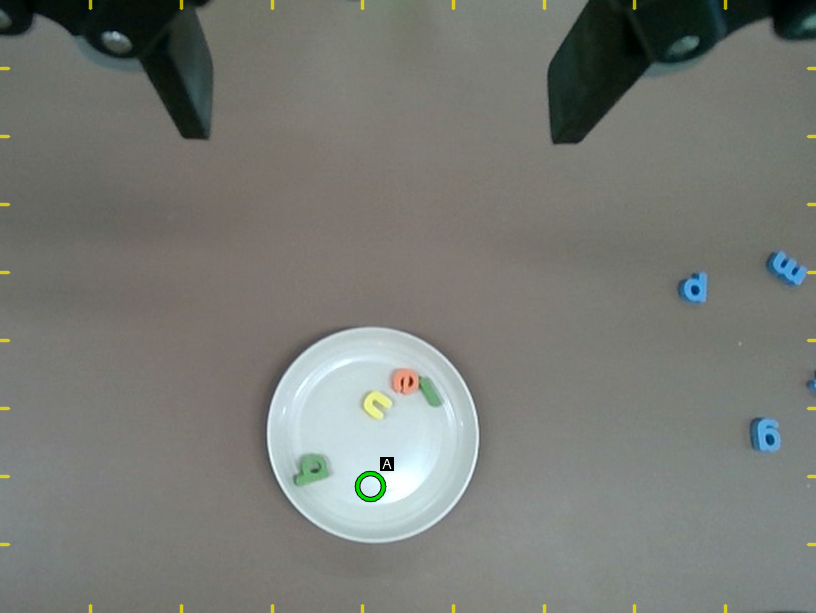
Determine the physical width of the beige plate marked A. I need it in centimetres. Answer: Probably around 20.1 cm.
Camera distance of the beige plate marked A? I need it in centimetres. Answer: 54.5 cm from the camera.
